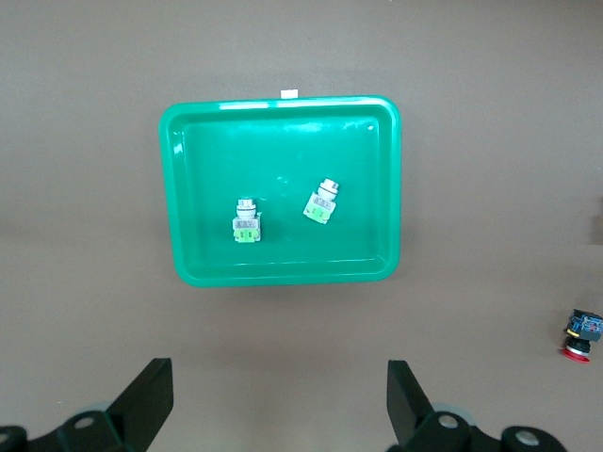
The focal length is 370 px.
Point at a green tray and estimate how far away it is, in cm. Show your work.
Position in the image: (268, 151)
Edge pixels: (167, 196), (401, 187)
Apparent span = sqrt((401 - 167)^2 + (196 - 187)^2) = 234 px
Actual span ≈ 33.0 cm
Depth = focal length * actual span / apparent span = 370 * 33.0 / 234 = 52.2 cm
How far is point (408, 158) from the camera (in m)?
0.53
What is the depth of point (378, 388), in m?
0.62
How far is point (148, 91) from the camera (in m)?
0.51
